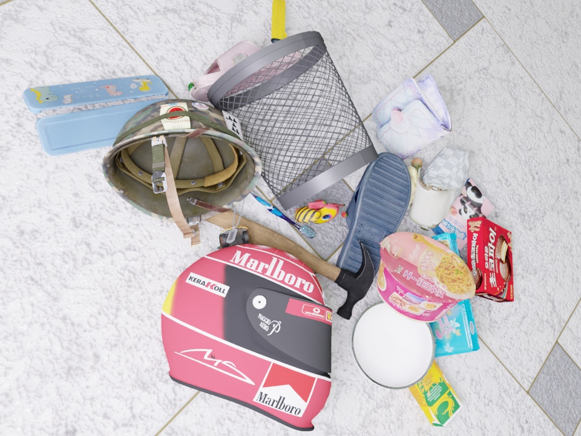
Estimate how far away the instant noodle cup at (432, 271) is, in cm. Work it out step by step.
Endpoints: (376, 282), (474, 282)
Real span ~ 17.4 cm
Span in the image = 474 - 376 = 98 px
Focal length ~ 560 px
Depth = focal length * real span / span in the image = 560 * 17.4 / 98 = 99.4 cm
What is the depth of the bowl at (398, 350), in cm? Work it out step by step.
Endpoints: (353, 329), (429, 367)
Real span ~ 15.1 cm
Span in the image = sqrt((429 - 353)**2 + (367 - 329)**2) = 85 px
Depth = focal length * real span / span in the image = 560 * 15.1 / 85 = 99.5 cm
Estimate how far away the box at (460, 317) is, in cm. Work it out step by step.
Endpoints: (436, 234), (457, 354)
Real span ~ 23.9 cm
Span in the image = sqrt((457 - 436)**2 + (354 - 234)**2) = 122 px
Depth = focal length * real span / span in the image = 560 * 23.9 / 122 = 109.7 cm
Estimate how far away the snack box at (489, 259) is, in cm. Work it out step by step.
Endpoints: (490, 220), (490, 299)
Real span ~ 16.4 cm
Span in the image = 299 - 220 = 79 px
Depth = focal length * real span / span in the image = 560 * 16.4 / 79 = 116.3 cm
